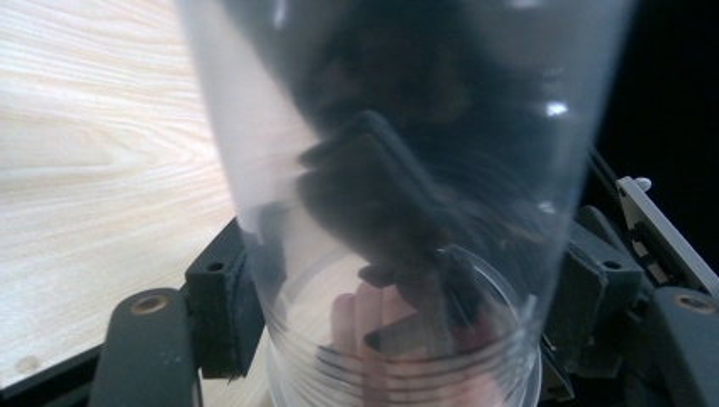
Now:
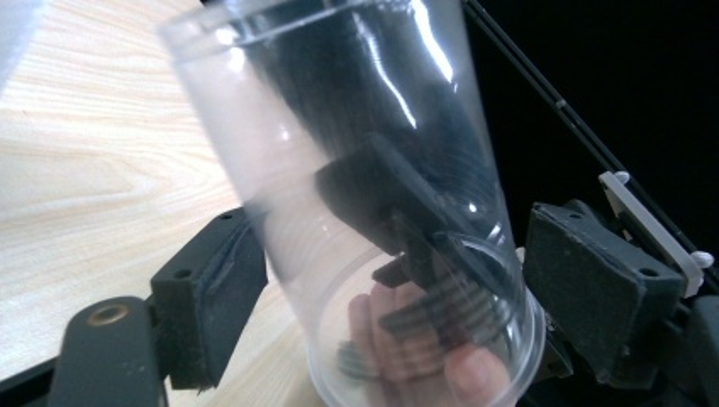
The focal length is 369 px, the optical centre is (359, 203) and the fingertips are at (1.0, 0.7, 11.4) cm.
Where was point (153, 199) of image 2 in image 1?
[133, 175]
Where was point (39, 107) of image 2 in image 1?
[10, 66]
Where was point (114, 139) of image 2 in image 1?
[93, 108]
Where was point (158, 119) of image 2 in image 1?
[143, 90]
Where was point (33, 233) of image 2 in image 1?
out of view
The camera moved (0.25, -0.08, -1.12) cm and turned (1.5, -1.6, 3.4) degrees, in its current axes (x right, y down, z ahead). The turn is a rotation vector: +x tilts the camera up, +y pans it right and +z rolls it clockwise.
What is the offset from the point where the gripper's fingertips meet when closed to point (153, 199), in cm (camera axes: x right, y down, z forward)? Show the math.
Match in image 1: (133, 175)
Lens distortion: small
With the camera's turn undone = (133, 175) rotated by (-1.5, 1.6, -3.4) degrees = (146, 198)
Parallax in x = 146 - 153 = -7 px, too small to triangulate
Estimated depth ≈ 22.9 cm
Right of the camera = (x - centre x) * depth / focal length = (153 - 359) * 22.9 / 369 = -12.8 cm
Down from the camera = (y - centre y) * depth / focal length = (199 - 203) * 22.9 / 369 = -0.2 cm
From the fingertips = (right, down, depth) - fingertips = (-12.8, -0.2, 22.9) - (1.0, 0.7, 11.4) = (-13.8, -0.9, 11.5) cm
Between the fingers? no
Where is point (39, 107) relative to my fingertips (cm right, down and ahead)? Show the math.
Match in image 1: (10, 66)
Lens distortion: small, but there's too little parallax to triangulate reliably
Estimated depth ≈ 20.7 cm
Right of the camera ≈ -18.1 cm
Down from the camera ≈ -5.5 cm
From the fingertips = (right, down, depth) - fingertips = (-18.1, -5.5, 20.7) - (1.0, 0.7, 11.4) = (-19.1, -6.2, 9.3) cm
Between the fingers? no
